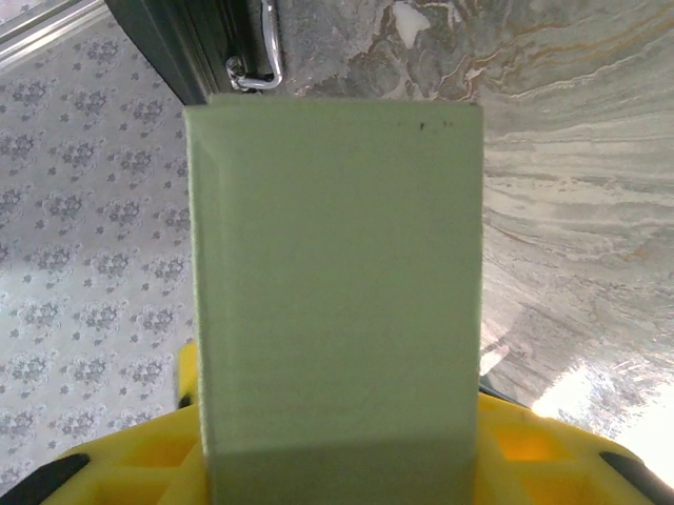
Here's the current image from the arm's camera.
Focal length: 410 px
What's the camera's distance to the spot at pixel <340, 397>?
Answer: Approx. 2.4 inches.
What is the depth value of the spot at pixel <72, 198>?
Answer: Approx. 25.7 inches.
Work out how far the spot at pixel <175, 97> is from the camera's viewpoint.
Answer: Approx. 27.1 inches.
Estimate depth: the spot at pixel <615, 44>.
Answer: Approx. 4.3 inches.
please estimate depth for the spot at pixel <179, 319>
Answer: Approx. 27.1 inches.
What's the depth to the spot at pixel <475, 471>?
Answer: Approx. 2.4 inches.
